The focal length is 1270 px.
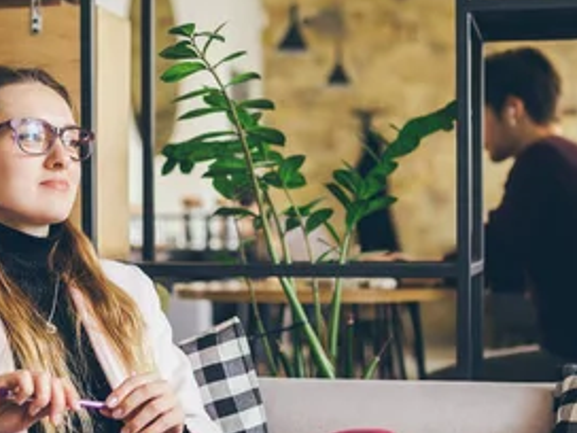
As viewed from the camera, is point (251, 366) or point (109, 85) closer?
point (251, 366)

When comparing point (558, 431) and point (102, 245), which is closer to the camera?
point (558, 431)

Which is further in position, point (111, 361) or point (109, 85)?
point (109, 85)

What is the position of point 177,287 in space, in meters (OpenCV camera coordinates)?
(-0.41, 0.26, 4.66)

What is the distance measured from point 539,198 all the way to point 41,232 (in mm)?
1693

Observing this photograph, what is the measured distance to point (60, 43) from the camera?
2603 mm

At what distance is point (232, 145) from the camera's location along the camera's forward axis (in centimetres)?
259

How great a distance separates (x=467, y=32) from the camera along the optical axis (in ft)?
7.35

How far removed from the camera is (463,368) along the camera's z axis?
2.24 meters

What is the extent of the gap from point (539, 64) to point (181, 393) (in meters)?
1.99

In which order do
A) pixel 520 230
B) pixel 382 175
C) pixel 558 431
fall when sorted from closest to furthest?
pixel 558 431 → pixel 382 175 → pixel 520 230

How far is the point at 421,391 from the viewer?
2020 millimetres

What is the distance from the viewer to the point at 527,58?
3582mm

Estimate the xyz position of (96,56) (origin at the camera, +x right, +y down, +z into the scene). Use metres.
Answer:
(-0.39, -0.32, 2.59)

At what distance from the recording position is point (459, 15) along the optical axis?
88.6 inches

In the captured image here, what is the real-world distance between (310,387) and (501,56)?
179cm

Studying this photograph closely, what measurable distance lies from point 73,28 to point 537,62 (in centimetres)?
151

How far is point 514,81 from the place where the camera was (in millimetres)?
3595

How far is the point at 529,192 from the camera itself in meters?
3.37

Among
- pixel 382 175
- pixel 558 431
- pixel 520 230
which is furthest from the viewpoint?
pixel 520 230

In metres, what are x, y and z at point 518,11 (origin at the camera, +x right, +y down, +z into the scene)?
(0.40, -0.36, 2.23)

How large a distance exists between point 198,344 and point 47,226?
33 centimetres

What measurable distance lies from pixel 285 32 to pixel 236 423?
25.4ft
